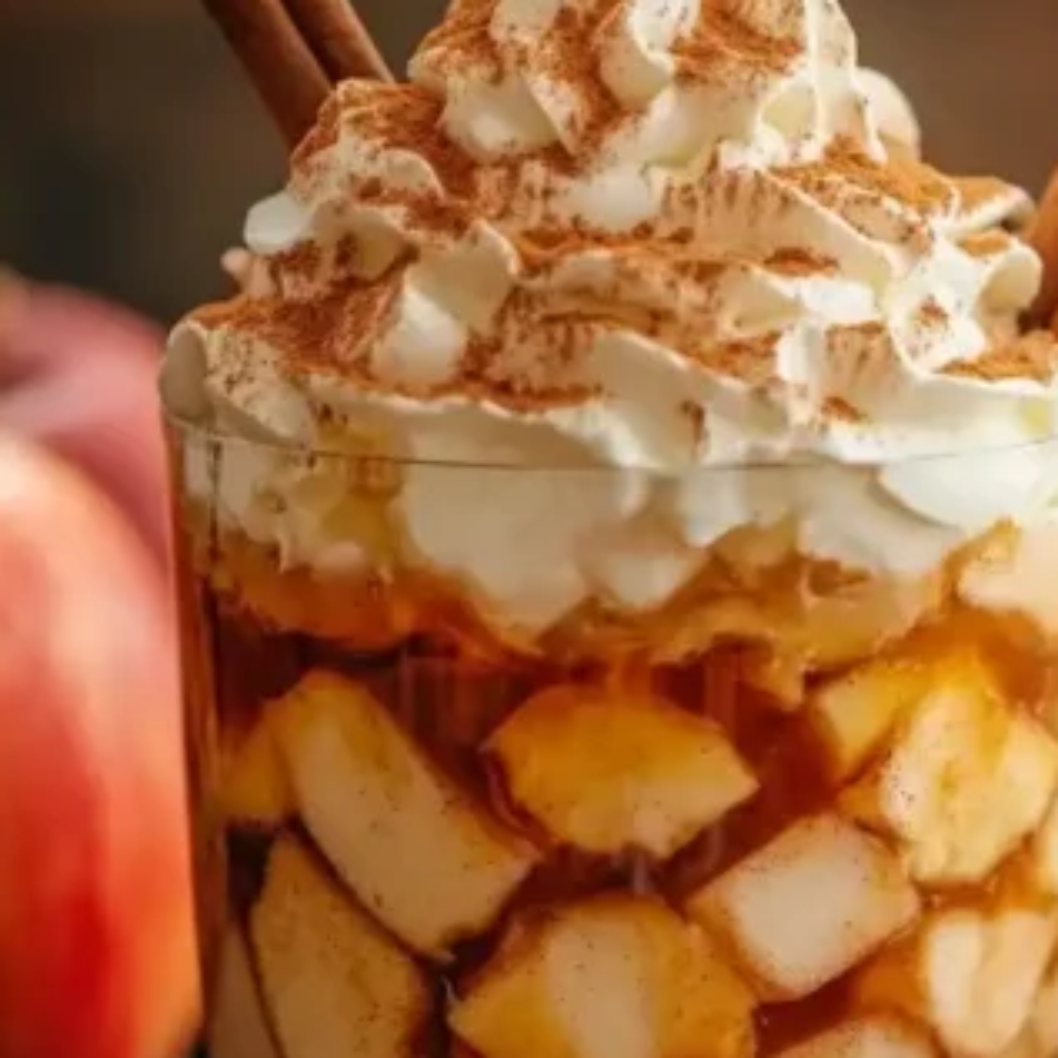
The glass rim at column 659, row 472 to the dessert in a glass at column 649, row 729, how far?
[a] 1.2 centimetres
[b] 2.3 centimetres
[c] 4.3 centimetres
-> [b] 2.3 centimetres
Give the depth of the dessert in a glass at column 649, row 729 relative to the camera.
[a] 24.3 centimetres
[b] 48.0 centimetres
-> [b] 48.0 centimetres
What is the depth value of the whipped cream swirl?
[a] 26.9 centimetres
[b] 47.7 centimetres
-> [b] 47.7 centimetres
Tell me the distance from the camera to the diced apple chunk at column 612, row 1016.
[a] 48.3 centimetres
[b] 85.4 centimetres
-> [a] 48.3 centimetres
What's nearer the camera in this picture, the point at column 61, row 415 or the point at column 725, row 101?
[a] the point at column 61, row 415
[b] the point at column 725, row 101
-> [b] the point at column 725, row 101
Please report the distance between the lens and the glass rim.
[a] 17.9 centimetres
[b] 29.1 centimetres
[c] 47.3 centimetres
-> [c] 47.3 centimetres
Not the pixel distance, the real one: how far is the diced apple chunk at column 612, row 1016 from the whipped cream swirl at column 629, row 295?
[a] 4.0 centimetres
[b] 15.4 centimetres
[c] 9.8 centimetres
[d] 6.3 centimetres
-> [d] 6.3 centimetres
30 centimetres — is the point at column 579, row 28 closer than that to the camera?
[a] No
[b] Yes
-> [a] No
